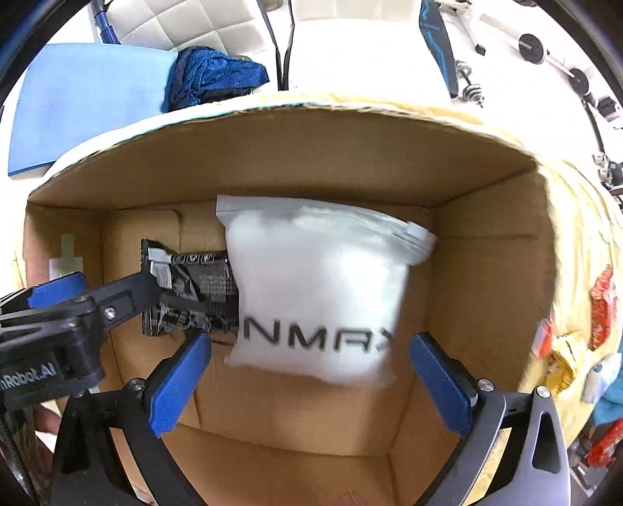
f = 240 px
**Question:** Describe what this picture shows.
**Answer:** A gripper with blue-padded jaws reaches over an open cardboard box holding a white bag and a black packet, with assorted items scattered around the box.

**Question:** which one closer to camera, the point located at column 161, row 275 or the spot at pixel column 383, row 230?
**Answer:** spot at pixel column 383, row 230

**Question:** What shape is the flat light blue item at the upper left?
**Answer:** Roughly rectangular

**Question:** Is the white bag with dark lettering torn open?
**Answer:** No, the bag looks intact.

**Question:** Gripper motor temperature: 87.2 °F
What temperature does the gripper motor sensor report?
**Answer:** 87.2 °F

